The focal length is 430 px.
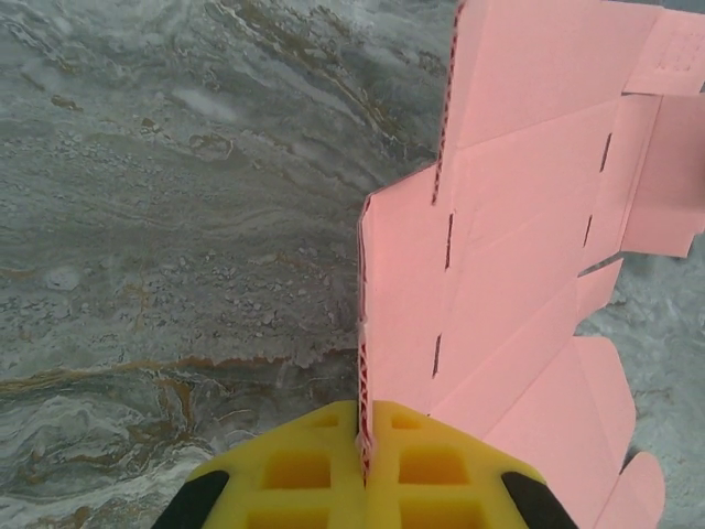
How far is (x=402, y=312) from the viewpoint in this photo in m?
0.119

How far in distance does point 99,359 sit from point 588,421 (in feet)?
0.875

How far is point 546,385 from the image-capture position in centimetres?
24.7

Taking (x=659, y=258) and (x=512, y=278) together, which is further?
(x=659, y=258)

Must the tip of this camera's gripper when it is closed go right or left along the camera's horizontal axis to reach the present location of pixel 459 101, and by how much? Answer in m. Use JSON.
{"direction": "right", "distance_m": 0.027}

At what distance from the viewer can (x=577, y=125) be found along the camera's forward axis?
0.183m

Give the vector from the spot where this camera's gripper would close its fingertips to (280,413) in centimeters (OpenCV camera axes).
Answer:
(-3.5, 2.9, 9.4)

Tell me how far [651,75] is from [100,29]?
27.1 centimetres

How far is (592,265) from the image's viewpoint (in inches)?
10.35

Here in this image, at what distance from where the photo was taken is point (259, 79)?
0.831ft

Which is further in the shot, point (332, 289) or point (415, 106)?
point (415, 106)

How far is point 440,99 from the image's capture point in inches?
13.41

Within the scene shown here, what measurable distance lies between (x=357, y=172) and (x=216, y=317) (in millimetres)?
126

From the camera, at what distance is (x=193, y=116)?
0.724 ft

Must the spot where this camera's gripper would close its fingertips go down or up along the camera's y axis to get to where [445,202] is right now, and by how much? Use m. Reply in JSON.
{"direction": "up", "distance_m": 0.053}

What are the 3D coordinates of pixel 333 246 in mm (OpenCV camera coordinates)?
(-13, -10, 235)

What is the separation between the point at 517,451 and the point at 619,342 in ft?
0.588

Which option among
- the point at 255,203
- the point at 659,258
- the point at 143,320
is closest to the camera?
the point at 143,320

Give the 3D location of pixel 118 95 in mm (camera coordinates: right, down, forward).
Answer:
(-114, -81, 204)

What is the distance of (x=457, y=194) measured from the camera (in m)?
0.130

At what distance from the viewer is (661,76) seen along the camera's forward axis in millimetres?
208

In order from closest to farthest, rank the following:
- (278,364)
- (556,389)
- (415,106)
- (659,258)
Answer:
(278,364) → (556,389) → (415,106) → (659,258)

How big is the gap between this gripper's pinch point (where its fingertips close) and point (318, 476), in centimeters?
2.3

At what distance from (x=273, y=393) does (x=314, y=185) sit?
116 mm

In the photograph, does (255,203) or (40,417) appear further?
(255,203)

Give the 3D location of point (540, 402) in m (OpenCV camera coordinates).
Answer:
(0.102, 0.077, 0.240)

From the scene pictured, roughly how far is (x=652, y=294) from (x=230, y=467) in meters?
0.444
